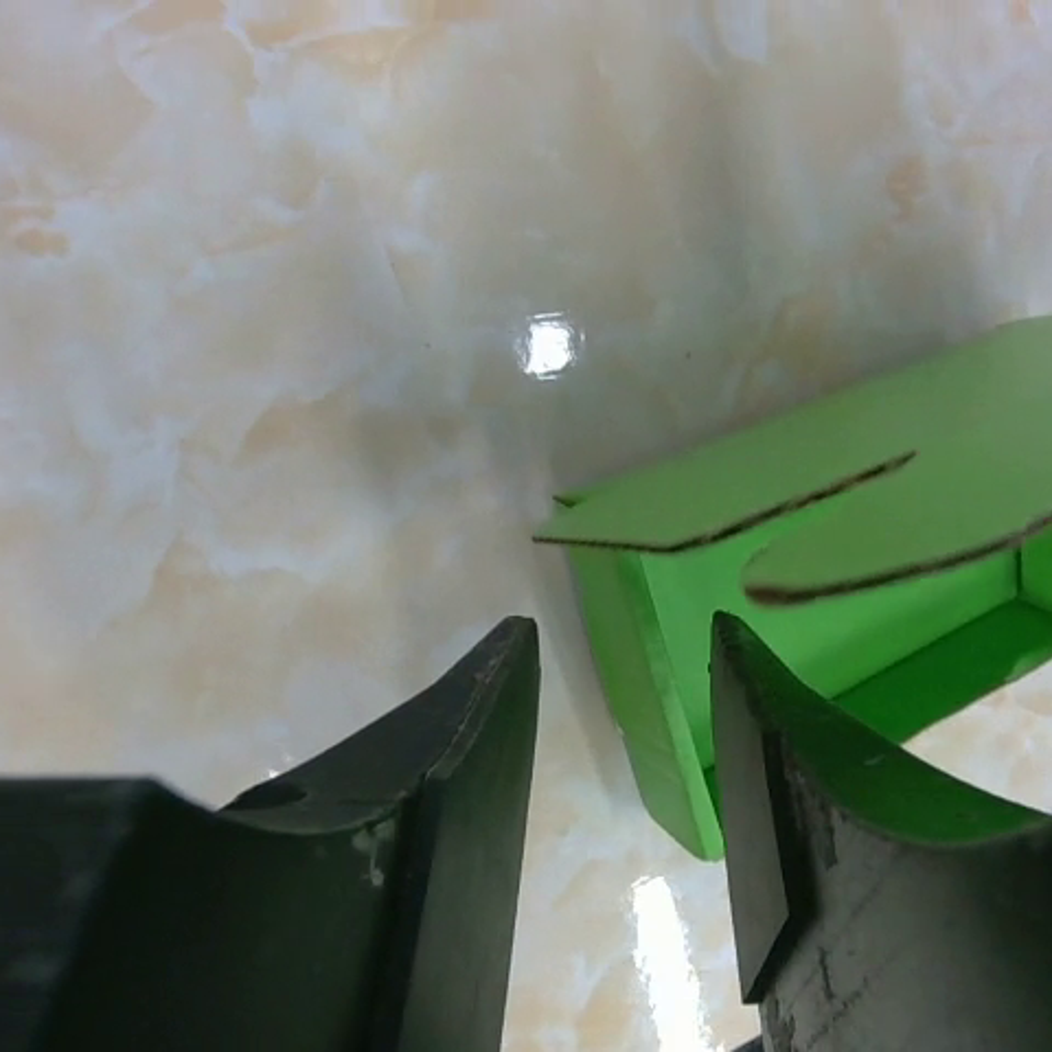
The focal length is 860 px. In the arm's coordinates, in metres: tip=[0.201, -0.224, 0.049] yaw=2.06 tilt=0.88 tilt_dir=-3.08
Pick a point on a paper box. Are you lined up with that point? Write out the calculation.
Paper box: at (958, 603)
Spot straight below the gripper: (544, 603)
Offset right in the image: about 0.119 m
Offset up in the image: about -0.009 m
Image right, in the arm's axes = (cos(yaw), sin(yaw)) = (cos(2.06), sin(2.06)) = (-0.470, 0.883)
Image up, in the arm's axes = (-sin(yaw), cos(yaw)) = (-0.883, -0.470)
Move = offset right * image right + offset up * image up = 0.119 * (-0.470, 0.883) + (-0.009) * (-0.883, -0.470) = (-0.048, 0.109) m
New position = tip + move = (0.201, -0.224) + (-0.048, 0.109) = (0.153, -0.115) m
Length of the move = sqrt((-0.048)^2 + 0.109^2) = 0.119 m
Lined up (within 0.02 m)? 0.119 >= 0.02, so no
